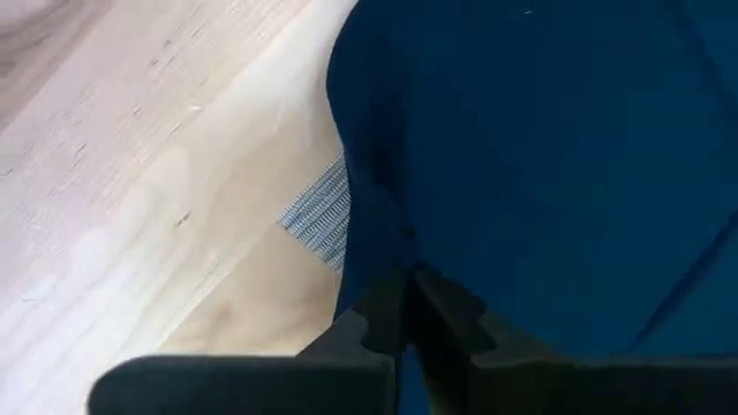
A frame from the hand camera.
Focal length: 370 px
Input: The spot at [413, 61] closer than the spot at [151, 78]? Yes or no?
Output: no
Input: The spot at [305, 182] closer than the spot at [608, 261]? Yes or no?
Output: yes
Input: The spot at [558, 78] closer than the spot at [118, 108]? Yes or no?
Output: no
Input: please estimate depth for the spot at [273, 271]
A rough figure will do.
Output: about 151 mm
